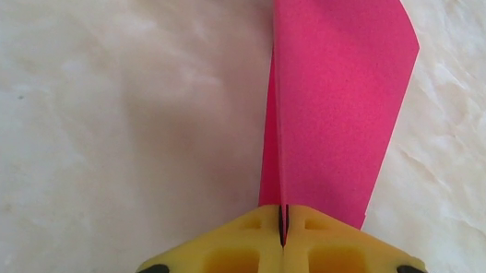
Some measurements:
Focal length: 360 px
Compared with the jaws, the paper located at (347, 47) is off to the right.
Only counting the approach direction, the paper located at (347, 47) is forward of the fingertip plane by 0.091 m.
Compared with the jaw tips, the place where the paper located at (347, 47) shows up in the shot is higher.
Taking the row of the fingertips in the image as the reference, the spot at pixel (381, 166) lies above it.
